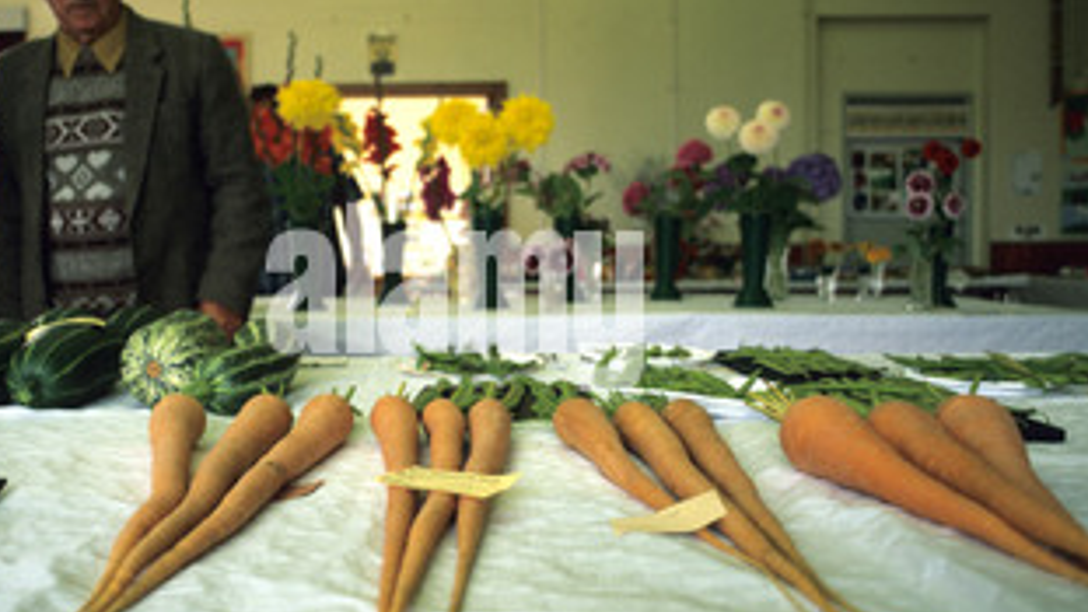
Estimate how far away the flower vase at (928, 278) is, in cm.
280.8
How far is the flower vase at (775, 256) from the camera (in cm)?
312.9
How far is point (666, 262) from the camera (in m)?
3.124
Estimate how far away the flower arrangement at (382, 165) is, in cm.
271.1
